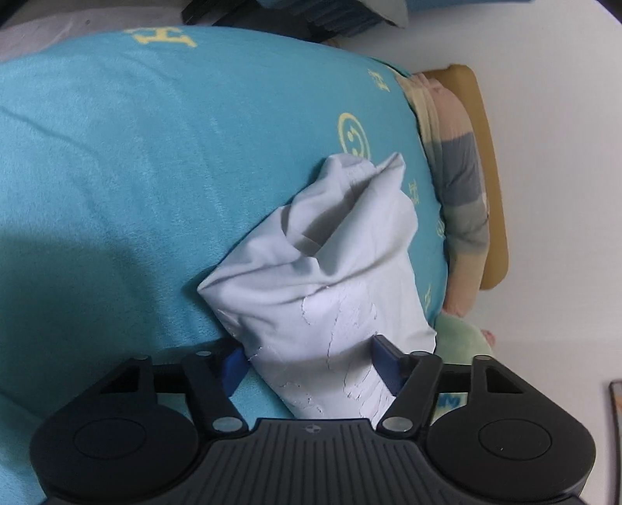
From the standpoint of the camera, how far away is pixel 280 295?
0.127 meters

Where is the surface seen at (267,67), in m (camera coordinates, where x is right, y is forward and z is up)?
(-0.035, 0.179, 0.153)

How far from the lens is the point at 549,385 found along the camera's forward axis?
0.828m

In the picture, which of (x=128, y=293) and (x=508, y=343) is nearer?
(x=128, y=293)

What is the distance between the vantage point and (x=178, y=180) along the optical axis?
0.123 metres

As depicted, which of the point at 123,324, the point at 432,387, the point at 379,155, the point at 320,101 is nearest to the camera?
the point at 432,387

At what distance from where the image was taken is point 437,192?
61.0cm

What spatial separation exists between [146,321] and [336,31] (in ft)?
3.135

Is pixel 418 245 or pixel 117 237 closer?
pixel 117 237

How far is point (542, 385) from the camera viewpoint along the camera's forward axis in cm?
84.5

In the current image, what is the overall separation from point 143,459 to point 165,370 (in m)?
0.048

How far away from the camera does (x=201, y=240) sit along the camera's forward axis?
0.133 m

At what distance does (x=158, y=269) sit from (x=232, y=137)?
0.087m

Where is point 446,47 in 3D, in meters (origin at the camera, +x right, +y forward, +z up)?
(0.472, 0.720, 0.790)

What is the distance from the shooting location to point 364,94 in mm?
317

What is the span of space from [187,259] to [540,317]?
1.418 m

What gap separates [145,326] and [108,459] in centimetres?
7.6

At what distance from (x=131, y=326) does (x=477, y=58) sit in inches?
45.73

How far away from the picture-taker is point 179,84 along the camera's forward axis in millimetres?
121

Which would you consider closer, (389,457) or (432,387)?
(389,457)

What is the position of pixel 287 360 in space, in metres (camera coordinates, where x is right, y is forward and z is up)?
(-0.012, 0.131, -0.042)

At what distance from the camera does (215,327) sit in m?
0.133

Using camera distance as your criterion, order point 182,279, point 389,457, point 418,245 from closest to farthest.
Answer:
1. point 389,457
2. point 182,279
3. point 418,245
